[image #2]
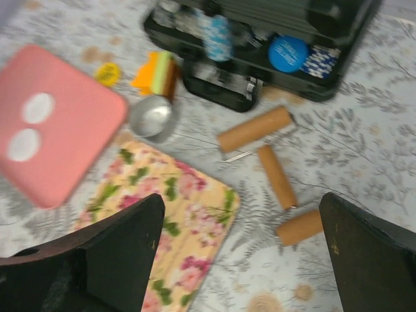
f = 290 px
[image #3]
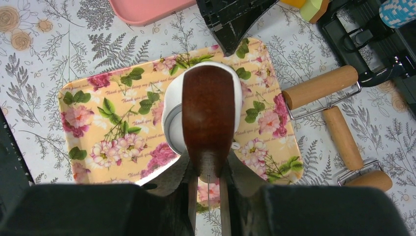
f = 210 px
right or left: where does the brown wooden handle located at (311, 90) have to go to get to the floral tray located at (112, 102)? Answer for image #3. left
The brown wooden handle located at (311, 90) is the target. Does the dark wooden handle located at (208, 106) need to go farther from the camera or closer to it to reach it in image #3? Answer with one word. farther
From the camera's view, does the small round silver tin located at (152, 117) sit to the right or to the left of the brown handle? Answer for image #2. left
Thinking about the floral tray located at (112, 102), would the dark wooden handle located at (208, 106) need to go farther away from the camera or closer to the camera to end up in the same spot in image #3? farther
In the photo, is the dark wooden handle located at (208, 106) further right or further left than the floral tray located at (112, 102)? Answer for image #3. right
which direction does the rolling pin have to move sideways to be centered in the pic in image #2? left
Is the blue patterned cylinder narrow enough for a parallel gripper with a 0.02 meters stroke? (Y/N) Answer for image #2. N
